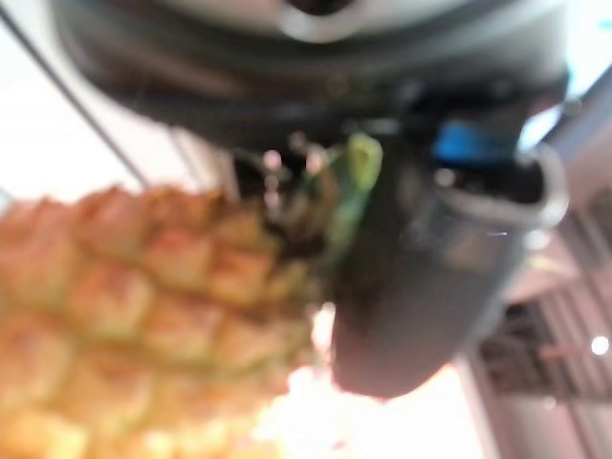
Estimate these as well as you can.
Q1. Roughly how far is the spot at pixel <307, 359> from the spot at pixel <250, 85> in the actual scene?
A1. 2.6 inches

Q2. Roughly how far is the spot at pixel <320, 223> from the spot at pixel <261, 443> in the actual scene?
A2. 4.2 inches

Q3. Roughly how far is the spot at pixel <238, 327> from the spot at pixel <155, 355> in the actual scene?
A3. 0.7 inches

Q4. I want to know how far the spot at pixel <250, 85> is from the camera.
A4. 1.9 inches

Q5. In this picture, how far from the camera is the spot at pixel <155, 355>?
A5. 2.4 inches

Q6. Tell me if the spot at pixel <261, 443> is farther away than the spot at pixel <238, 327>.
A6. Yes

